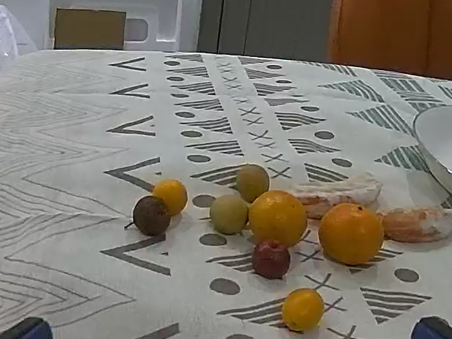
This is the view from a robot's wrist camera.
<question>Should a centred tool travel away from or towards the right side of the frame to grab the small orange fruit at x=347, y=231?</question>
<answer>towards</answer>
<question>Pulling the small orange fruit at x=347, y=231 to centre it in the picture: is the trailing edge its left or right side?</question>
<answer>right</answer>
